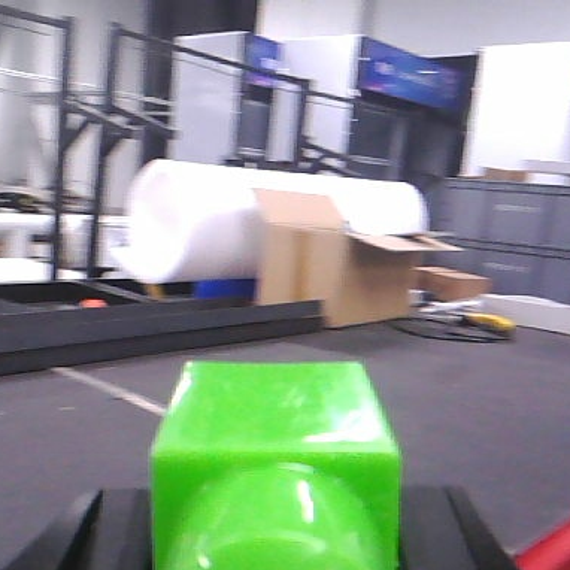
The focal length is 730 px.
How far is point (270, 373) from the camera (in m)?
0.126
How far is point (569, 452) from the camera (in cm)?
105.2
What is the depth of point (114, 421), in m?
1.009
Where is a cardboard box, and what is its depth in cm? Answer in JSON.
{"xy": [361, 276], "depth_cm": 191.6}
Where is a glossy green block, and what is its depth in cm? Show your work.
Position in the image: (275, 455)
Opposite edges: (154, 539), (396, 539)
Size in the image = 396 - 154 = 242 px
Physical size ≈ 3.2 cm
Depth = focal length * physical size / size in the image = 730 * 3.2 / 242 = 9.7 cm
